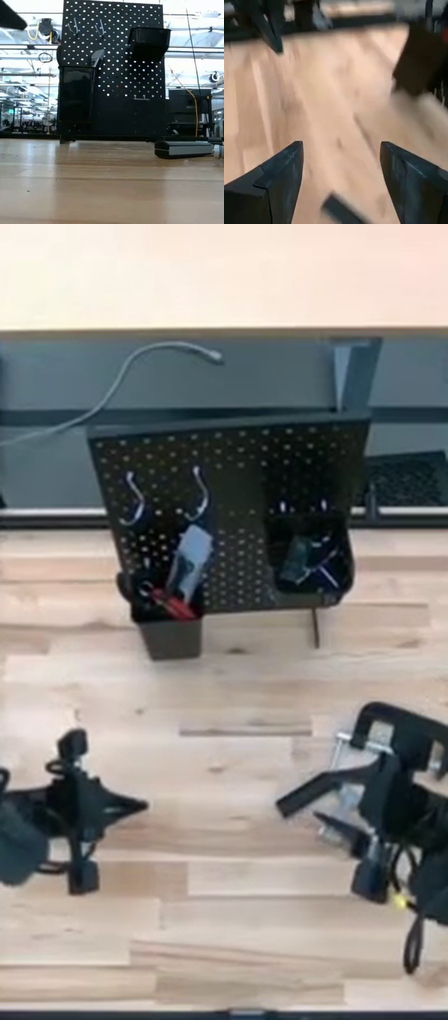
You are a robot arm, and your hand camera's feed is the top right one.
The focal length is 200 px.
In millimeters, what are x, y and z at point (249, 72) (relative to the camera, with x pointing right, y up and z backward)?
(-210, 96, -475)

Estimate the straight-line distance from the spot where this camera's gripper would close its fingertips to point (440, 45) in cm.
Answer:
28.7

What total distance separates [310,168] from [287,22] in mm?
466

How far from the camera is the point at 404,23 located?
718mm

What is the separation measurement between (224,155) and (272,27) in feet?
0.746

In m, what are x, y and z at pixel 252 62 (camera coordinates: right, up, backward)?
(-0.213, 0.126, -0.500)

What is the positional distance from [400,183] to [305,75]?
436 mm

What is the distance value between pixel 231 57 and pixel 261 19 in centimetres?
29.1

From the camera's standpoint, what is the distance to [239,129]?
1.215 ft

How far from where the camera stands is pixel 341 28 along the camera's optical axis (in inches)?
25.28

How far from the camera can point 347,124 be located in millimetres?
413

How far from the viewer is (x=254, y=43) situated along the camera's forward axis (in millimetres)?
551

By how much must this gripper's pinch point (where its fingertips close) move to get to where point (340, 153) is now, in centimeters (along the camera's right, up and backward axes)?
(0.4, -5.7, -25.9)

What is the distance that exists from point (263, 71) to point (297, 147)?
0.436 metres

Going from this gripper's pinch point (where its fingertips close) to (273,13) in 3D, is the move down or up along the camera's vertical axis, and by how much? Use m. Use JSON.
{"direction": "up", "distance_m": 0.155}

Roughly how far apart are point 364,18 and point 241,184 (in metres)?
0.731

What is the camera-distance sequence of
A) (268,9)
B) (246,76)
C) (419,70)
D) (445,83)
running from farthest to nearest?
(246,76), (445,83), (419,70), (268,9)

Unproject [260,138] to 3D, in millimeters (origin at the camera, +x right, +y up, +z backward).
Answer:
(-140, -49, -365)

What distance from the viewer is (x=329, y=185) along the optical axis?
328 millimetres

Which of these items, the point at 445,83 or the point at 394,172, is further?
the point at 445,83

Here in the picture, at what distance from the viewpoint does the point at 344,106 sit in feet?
1.455

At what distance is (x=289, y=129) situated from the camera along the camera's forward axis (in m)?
0.386

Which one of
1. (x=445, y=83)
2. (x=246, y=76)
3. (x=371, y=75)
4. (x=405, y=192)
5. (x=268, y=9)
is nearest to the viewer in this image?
(x=405, y=192)

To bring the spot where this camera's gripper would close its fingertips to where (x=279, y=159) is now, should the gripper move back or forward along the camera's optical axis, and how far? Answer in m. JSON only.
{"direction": "back", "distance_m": 0.031}

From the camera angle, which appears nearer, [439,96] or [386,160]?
[386,160]

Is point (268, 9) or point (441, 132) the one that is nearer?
point (268, 9)

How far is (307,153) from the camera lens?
1.178ft
